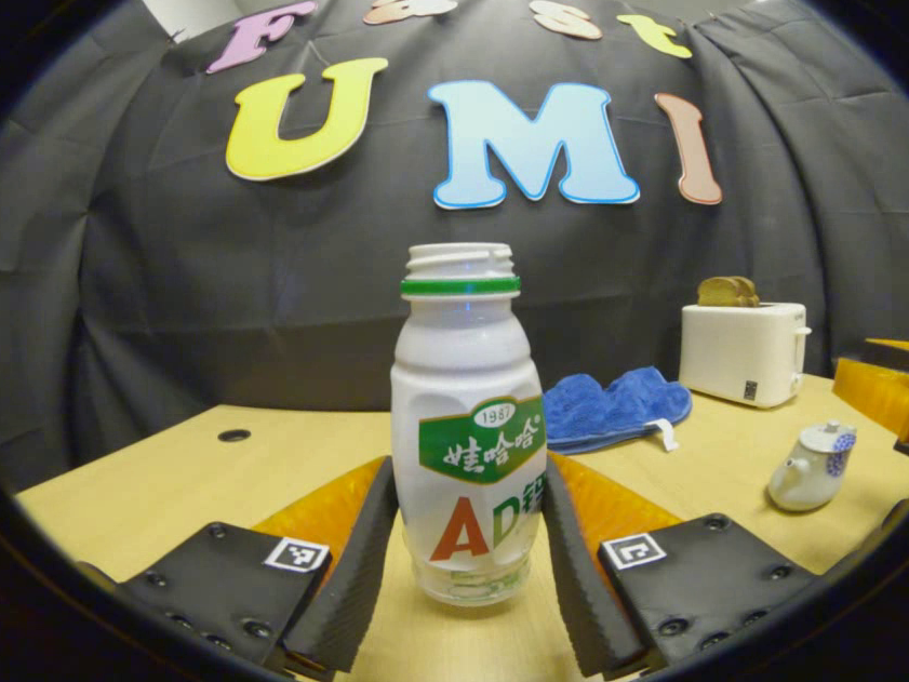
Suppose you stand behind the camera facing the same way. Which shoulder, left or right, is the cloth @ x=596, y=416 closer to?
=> right
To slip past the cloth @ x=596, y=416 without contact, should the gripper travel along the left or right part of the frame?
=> left
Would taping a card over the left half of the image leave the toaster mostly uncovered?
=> yes
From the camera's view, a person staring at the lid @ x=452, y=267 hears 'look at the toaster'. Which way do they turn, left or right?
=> right
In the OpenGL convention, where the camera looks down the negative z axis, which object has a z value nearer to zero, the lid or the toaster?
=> the lid
